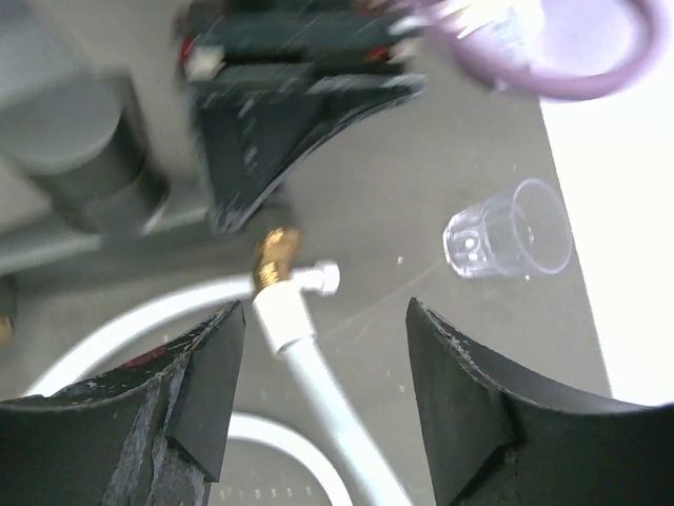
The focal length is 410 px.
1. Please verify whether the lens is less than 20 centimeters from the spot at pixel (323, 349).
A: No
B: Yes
A
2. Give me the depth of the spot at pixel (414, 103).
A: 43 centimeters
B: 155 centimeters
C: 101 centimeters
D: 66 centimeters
A
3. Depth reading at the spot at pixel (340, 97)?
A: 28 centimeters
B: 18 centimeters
B
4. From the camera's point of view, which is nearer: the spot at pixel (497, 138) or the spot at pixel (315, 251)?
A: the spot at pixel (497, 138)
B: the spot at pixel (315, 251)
B
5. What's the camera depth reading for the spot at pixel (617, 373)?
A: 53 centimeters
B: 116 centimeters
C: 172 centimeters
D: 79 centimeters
A
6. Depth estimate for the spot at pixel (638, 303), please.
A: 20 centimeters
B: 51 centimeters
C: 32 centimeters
B
